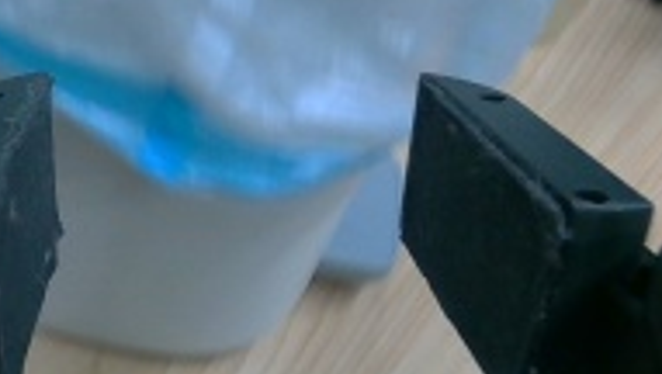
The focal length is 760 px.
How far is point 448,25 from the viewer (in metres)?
0.177

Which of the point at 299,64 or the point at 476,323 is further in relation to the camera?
the point at 299,64

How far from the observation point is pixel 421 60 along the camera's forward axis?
17.8cm

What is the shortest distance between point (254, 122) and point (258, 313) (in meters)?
0.131

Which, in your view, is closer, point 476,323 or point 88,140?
point 476,323

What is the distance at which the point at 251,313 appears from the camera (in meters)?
0.272

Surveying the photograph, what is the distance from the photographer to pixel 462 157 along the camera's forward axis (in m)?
0.100

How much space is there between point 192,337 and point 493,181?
0.653 feet

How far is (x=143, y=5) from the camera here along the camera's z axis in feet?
0.478

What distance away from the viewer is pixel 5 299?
0.079 metres

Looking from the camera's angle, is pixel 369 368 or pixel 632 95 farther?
pixel 632 95

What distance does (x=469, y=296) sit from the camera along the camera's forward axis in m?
0.100

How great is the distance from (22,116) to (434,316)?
0.264 m

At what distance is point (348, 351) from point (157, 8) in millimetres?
196

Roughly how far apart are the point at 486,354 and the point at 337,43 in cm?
8.8

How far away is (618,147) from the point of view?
447mm

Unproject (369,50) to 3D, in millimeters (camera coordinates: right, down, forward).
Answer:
(8, -30, 170)

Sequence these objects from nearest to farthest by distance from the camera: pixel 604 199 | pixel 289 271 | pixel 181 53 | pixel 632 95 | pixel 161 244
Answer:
pixel 604 199 → pixel 181 53 → pixel 161 244 → pixel 289 271 → pixel 632 95

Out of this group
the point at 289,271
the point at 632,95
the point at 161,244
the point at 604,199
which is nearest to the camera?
the point at 604,199

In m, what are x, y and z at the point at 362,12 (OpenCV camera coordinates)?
(0.006, -0.037, 0.164)

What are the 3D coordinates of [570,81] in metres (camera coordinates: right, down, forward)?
(0.138, -0.063, 0.479)

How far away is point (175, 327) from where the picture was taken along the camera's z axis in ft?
0.867

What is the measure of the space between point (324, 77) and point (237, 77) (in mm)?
21
